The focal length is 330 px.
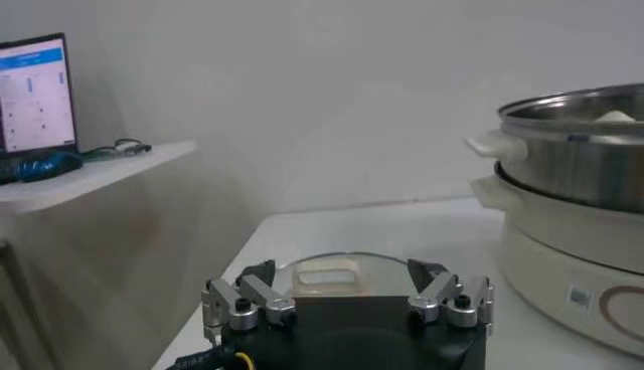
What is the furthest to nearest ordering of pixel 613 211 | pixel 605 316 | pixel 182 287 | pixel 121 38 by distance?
1. pixel 182 287
2. pixel 121 38
3. pixel 605 316
4. pixel 613 211

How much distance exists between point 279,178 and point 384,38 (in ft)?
1.217

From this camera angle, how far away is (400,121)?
27.28 inches

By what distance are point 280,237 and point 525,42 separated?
60.1cm

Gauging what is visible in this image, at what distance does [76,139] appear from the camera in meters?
0.666

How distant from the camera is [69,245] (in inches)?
35.30

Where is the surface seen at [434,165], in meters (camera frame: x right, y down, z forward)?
(0.235, -0.049, 0.713)

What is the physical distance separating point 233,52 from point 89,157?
0.341 metres

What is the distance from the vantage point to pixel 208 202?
0.806 meters

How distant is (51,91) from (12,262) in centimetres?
60.1

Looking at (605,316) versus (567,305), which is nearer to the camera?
(605,316)

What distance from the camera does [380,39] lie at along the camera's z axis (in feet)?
2.130

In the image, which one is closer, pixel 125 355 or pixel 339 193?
pixel 339 193

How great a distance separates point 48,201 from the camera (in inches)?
13.99

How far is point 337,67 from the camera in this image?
0.676 metres

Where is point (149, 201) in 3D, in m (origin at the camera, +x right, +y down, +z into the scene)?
(-0.441, 0.034, 0.825)

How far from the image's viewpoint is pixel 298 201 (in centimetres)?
77.8
